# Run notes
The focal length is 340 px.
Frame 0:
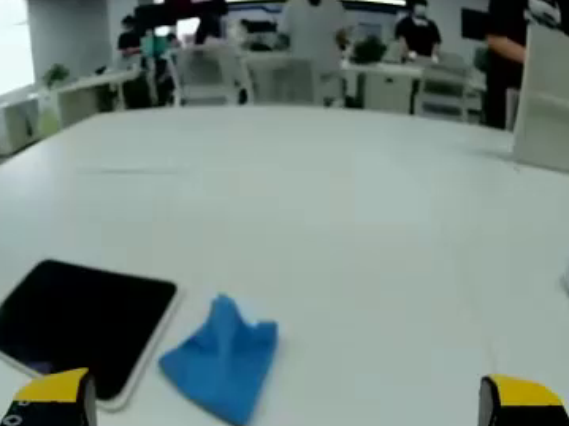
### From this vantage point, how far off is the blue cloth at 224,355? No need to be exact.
roughly 26 centimetres

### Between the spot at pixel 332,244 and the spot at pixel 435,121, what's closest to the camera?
the spot at pixel 332,244

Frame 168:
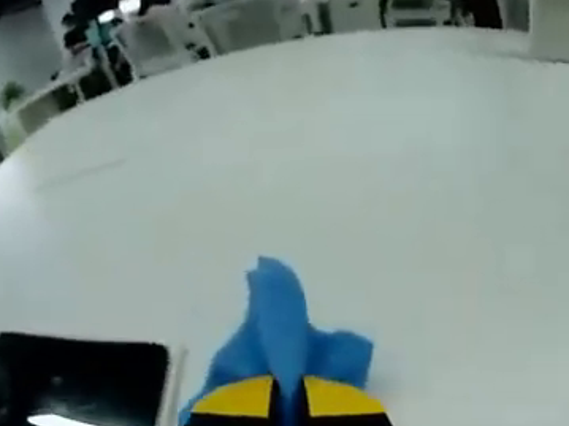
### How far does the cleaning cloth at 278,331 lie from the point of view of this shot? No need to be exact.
roughly 12 centimetres

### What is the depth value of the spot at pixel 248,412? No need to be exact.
roughly 8 centimetres

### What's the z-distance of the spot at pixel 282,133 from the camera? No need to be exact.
roughly 41 centimetres

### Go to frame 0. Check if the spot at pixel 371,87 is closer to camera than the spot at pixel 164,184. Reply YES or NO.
NO

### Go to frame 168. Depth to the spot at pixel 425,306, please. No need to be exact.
roughly 19 centimetres

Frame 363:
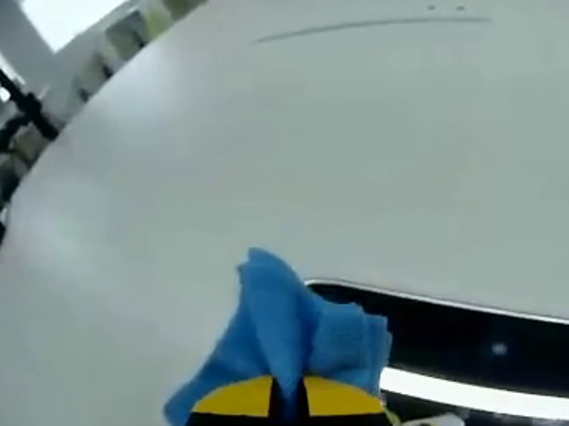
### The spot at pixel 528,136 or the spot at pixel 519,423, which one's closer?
the spot at pixel 519,423

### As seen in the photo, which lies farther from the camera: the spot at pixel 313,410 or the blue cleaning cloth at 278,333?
the blue cleaning cloth at 278,333

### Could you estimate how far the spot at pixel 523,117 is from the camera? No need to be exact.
roughly 17 centimetres

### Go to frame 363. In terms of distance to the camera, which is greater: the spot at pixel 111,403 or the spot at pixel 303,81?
the spot at pixel 303,81

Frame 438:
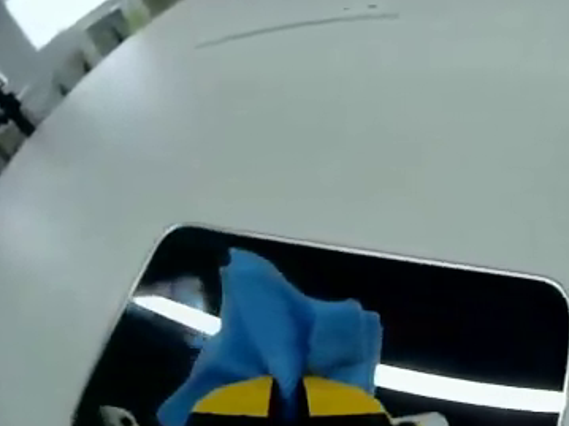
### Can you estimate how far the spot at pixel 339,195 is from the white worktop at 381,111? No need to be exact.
roughly 8 centimetres

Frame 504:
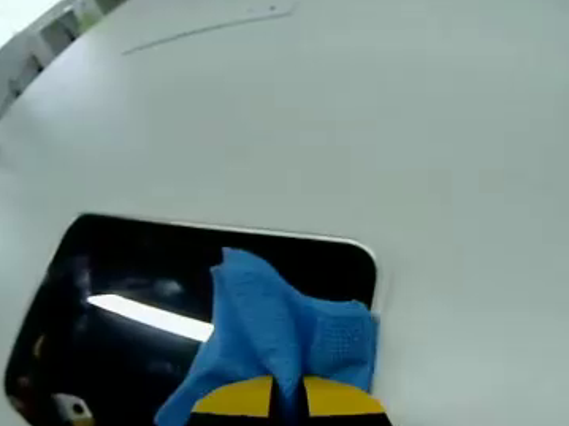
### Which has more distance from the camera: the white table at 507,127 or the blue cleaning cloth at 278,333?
the white table

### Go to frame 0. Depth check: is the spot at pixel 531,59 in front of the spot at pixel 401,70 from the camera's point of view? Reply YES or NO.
YES

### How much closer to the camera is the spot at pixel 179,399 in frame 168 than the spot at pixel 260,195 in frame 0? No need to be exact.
37 centimetres

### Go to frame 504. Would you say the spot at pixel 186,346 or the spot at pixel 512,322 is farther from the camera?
the spot at pixel 186,346

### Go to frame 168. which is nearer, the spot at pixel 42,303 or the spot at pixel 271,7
the spot at pixel 42,303

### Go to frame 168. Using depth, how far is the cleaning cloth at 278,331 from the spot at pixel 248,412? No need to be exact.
roughly 4 centimetres

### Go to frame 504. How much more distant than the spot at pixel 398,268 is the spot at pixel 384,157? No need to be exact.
roughly 4 centimetres

